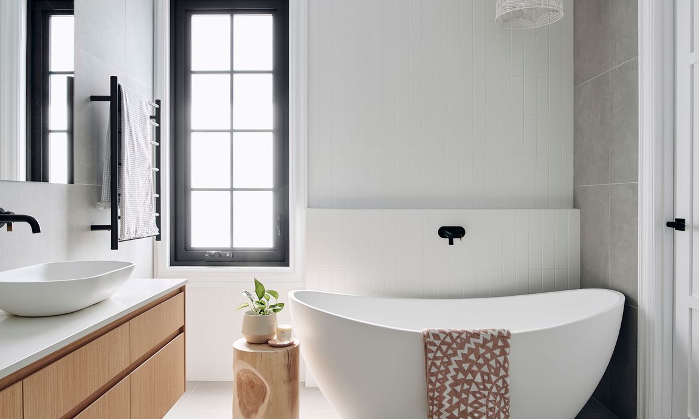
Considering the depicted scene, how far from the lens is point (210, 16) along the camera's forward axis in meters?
2.86

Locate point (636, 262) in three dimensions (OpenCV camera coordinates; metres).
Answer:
(1.40, 0.26, 2.18)

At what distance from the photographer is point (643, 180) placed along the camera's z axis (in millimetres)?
2108

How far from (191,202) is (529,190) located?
2.14 metres

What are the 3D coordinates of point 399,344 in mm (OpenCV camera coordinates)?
(213, 574, 1892)

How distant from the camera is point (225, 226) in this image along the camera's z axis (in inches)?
113

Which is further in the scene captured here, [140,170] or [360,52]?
[360,52]

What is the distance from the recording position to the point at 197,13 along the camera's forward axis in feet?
9.32

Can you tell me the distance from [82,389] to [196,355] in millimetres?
1662

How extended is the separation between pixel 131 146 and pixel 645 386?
270 centimetres

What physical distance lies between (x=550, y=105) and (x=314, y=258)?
68.1 inches

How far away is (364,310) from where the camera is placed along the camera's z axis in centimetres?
252

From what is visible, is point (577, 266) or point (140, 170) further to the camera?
point (577, 266)

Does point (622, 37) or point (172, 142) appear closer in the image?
point (622, 37)

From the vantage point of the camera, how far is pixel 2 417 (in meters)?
0.89

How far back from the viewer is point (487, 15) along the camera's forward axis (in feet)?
9.02

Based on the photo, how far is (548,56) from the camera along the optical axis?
2.76m

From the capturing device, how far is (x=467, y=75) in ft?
9.03

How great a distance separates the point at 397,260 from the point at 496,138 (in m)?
0.97

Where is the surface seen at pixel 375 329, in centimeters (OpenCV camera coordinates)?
(11, 51, 190)

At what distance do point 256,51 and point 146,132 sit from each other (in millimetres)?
928
